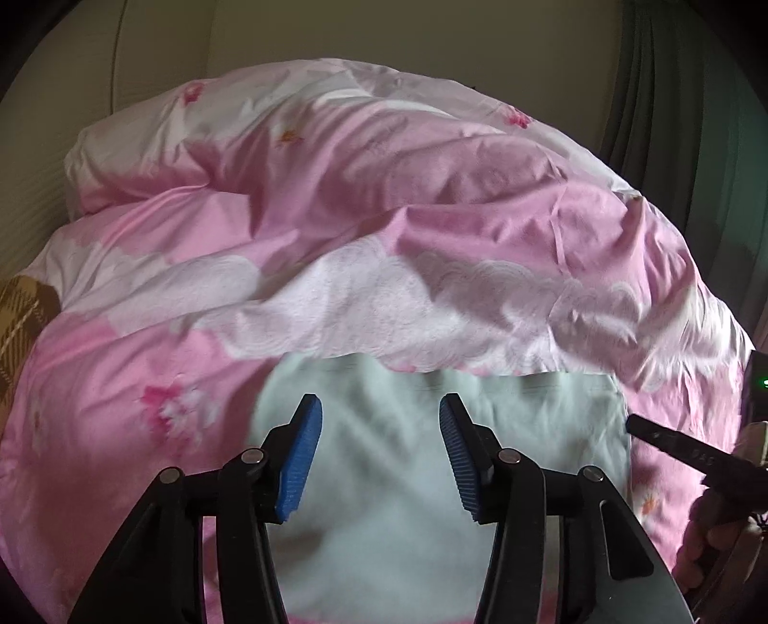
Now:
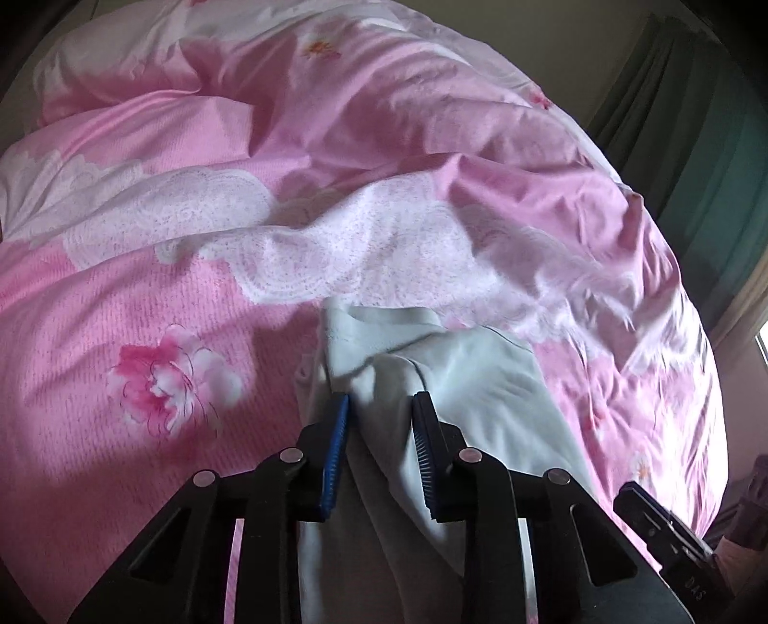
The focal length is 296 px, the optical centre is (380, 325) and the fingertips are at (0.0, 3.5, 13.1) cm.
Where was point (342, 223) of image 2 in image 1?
[297, 293]
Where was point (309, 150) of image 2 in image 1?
[297, 226]
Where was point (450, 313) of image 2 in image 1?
[405, 357]
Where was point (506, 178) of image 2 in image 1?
[457, 218]
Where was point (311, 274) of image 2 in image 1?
[278, 335]
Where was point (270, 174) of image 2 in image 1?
[261, 254]
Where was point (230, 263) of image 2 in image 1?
[216, 331]
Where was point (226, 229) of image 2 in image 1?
[222, 304]
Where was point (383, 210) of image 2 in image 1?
[338, 276]
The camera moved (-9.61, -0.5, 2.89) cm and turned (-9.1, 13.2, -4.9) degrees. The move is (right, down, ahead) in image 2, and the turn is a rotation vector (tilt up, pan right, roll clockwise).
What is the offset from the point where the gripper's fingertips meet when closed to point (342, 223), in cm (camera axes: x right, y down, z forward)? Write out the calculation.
Match in image 1: (297, 293)
Lens distortion: small
With the camera's turn undone = (297, 293) rotated by (9.1, -13.2, 4.9) degrees = (218, 227)
Parallax in x = 218 - 342 = -124 px
Pixels from centre = 218 - 380 = -162 px
Depth = (focal length * move right - pixels from centre * move ahead) / parallax = (296 * (-9.61) - (-162) * 2.89) / (-124) = (-2844.56 - (-468.18)) / (-124) = -2376.38 / (-124) = 19.2 cm
Right of the camera ≈ -2.6 cm
Down from the camera ≈ -6.9 cm
Offset = (right, down, depth) - fingertips = (-2.6, -6.9, 19.2) - (0.0, 3.5, 13.1) = (-2.6, -10.4, 6.1) cm
Between the fingers? no
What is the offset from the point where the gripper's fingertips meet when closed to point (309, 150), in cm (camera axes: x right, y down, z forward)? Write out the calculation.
Match in image 1: (297, 226)
Lens distortion: large, but it mostly cancels out here
With the camera's turn undone = (297, 226) rotated by (9.1, -13.2, 4.9) degrees = (220, 145)
Parallax in x = 220 - 309 = -89 px
Pixels from centre = 220 - 380 = -160 px
Depth = (focal length * move right - pixels from centre * move ahead) / parallax = (296 * (-9.61) - (-160) * 2.89) / (-89) = (-2844.56 - (-462.4)) / (-89) = -2382.16 / (-89) = 26.8 cm
Right of the camera ≈ -7.5 cm
Down from the camera ≈ -18.7 cm
Offset = (right, down, depth) - fingertips = (-7.5, -18.7, 26.8) - (0.0, 3.5, 13.1) = (-7.5, -22.2, 13.7) cm
Between the fingers? no
